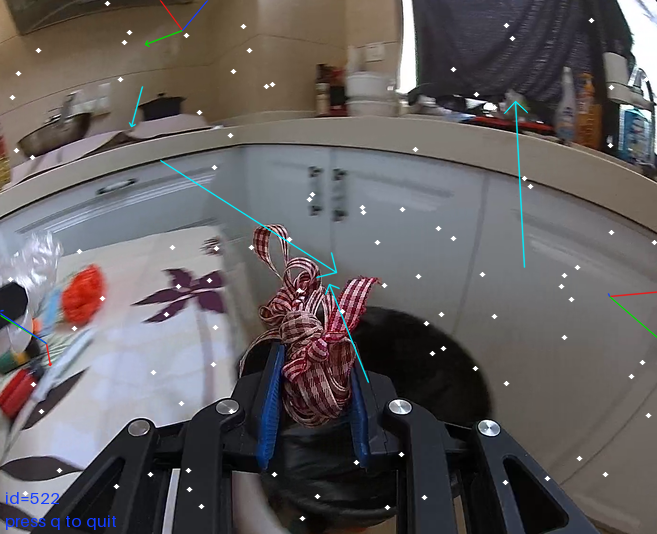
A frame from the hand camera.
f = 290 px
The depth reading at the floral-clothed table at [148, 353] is 8.2 in.
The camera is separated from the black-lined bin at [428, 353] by 13.7 in.
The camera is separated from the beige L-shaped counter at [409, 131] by 17.1 in.
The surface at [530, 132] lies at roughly 20.2 in from the camera.
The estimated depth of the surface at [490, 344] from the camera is 18.5 in.
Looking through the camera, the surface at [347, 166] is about 23.4 in away.
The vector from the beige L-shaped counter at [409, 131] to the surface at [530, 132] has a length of 14.2 in.
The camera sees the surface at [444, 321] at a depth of 21.2 in.
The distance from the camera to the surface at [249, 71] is 34.5 in.
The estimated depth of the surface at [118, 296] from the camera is 11.2 in.
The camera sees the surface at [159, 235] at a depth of 18.1 in.
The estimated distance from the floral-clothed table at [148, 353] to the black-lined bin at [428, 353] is 12.5 in.
